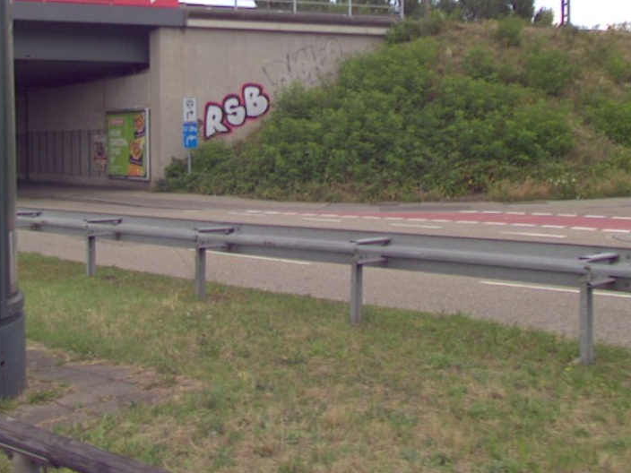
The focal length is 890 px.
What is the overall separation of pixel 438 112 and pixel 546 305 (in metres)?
21.4

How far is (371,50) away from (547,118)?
8547mm

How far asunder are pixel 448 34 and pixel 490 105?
291 inches

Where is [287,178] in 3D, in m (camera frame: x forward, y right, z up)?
(29.15, -0.93, 1.84)

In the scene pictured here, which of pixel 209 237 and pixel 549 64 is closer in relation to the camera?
pixel 209 237

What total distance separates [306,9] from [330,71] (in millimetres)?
2663

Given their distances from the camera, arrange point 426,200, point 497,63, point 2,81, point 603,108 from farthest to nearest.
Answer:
point 497,63 > point 603,108 > point 426,200 > point 2,81

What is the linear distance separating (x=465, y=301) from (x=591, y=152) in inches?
802

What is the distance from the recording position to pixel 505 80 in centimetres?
3330

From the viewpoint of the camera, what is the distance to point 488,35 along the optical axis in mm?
37479

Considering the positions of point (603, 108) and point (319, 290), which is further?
point (603, 108)

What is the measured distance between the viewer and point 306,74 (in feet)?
117

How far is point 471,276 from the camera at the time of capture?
7.37 m

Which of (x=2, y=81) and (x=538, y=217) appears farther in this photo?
(x=538, y=217)

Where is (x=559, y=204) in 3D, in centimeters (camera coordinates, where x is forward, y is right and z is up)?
(2709, 718, 97)

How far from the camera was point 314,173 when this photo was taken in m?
29.3

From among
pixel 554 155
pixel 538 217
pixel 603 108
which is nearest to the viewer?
pixel 538 217

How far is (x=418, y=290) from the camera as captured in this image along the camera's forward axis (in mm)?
11237

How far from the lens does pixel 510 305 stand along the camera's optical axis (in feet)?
33.2

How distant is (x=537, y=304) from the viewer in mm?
10198

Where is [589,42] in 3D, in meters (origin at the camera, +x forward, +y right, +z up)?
(40.36, 12.18, 8.45)

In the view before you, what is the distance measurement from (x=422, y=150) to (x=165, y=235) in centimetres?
2044

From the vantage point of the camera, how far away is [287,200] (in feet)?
94.9
